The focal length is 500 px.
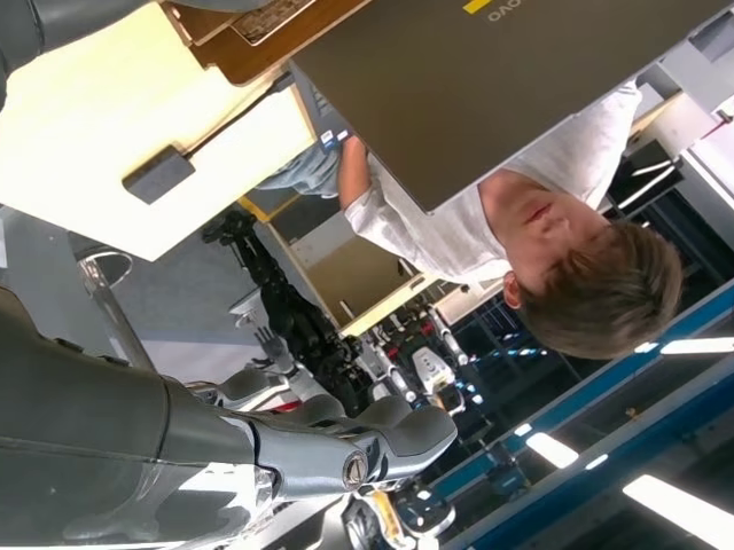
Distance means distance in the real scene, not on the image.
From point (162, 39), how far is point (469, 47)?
25.9 centimetres

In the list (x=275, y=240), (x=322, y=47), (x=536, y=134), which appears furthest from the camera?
(x=275, y=240)

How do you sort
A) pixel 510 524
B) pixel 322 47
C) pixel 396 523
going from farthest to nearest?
pixel 510 524 → pixel 396 523 → pixel 322 47

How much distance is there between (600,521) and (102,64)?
12.779ft

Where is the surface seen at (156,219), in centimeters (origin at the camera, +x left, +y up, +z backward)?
(26.9, 7.1, -61.0)

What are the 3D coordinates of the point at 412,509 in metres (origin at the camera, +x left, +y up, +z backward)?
(-0.180, -0.951, -2.006)

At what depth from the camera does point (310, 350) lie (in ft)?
6.949

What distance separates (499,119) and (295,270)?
8.474 ft

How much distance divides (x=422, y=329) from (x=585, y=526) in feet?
6.222

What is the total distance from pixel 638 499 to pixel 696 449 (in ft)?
2.179

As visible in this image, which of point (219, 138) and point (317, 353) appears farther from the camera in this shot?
point (317, 353)

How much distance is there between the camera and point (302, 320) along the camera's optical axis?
7.281 feet

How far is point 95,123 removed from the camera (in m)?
0.425

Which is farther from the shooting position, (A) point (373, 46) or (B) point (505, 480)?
(B) point (505, 480)

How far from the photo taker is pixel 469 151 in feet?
1.265

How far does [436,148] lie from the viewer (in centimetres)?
39.4

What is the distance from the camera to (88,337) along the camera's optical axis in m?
1.419

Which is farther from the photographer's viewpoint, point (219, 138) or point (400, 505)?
point (400, 505)

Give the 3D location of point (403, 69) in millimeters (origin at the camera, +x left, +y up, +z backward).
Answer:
(-30, 178, -432)

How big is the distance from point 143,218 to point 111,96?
20.0 centimetres

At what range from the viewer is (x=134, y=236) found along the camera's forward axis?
0.611 m

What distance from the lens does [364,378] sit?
2262 millimetres

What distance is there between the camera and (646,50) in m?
0.385
